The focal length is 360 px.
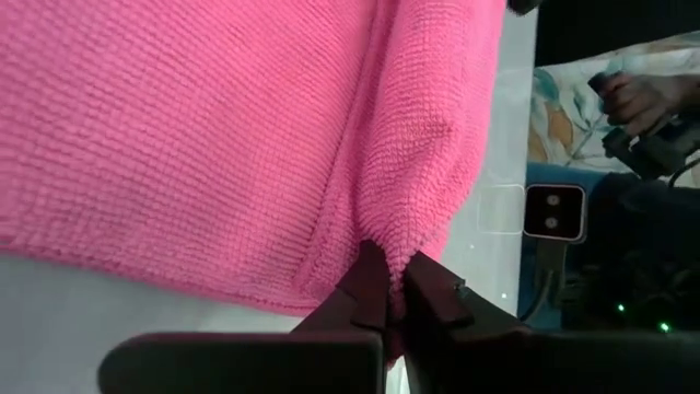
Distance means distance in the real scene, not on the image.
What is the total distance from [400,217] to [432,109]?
0.036 m

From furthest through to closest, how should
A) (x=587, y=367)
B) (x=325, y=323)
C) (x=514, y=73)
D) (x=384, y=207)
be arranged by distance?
(x=514, y=73)
(x=384, y=207)
(x=325, y=323)
(x=587, y=367)

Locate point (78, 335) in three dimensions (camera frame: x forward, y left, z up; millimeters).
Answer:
(71, 56, -28)

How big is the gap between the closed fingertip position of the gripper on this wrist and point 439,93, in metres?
0.056

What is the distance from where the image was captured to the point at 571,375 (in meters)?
0.036

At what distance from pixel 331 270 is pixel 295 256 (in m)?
0.013

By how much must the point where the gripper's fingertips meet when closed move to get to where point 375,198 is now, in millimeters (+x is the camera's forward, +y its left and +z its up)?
(4, 3, 20)

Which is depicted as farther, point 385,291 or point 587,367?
point 385,291

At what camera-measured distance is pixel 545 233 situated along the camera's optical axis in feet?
0.988

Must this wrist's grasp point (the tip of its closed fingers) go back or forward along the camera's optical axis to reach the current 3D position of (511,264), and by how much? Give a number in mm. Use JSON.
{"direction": "forward", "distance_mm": 172}

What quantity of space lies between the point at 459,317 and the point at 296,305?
0.225 feet

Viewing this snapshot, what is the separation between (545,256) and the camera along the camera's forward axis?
30.9 centimetres

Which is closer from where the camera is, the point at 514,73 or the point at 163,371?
the point at 163,371

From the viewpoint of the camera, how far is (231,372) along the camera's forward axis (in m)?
0.037

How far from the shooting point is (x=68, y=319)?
70 millimetres

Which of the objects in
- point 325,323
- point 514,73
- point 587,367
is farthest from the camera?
point 514,73

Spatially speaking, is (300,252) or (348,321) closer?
(348,321)

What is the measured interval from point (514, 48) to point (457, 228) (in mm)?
157

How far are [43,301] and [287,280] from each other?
62 mm

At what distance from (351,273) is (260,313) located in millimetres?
43

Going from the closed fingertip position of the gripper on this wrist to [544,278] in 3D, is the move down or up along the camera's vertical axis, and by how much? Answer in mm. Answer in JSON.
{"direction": "down", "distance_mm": 52}

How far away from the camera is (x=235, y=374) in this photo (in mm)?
37

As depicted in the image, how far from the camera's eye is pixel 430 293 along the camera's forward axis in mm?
71

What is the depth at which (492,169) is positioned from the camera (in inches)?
9.35

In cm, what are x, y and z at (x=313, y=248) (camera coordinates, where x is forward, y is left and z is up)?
(12.0, 1.3, -1.6)

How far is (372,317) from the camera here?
0.203 feet

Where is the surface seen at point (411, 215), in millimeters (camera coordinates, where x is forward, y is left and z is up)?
(103, -17, -4)
